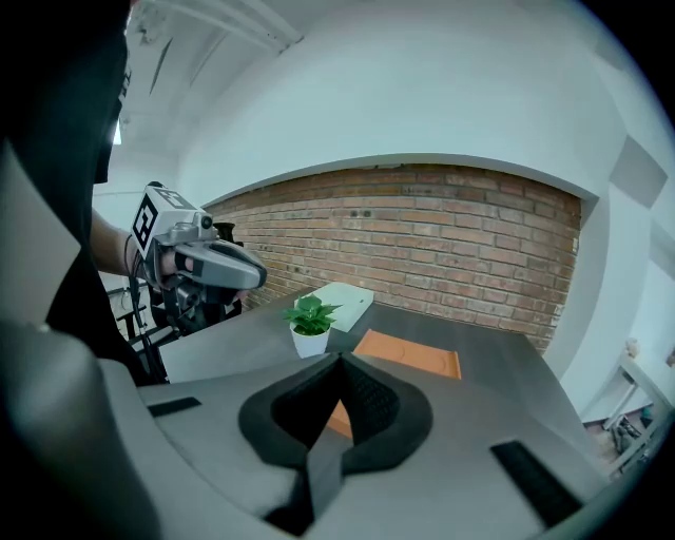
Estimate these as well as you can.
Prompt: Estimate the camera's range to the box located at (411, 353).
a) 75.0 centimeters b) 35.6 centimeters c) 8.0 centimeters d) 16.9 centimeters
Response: b) 35.6 centimeters

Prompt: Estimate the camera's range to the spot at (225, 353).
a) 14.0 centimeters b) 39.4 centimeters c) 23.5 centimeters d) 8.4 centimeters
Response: b) 39.4 centimeters

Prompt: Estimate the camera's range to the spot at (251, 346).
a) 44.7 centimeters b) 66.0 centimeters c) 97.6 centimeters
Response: a) 44.7 centimeters

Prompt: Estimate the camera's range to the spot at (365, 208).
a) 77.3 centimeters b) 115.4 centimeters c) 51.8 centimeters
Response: a) 77.3 centimeters

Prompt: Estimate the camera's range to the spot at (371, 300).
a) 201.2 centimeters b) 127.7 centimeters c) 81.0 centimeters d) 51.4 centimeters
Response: c) 81.0 centimeters

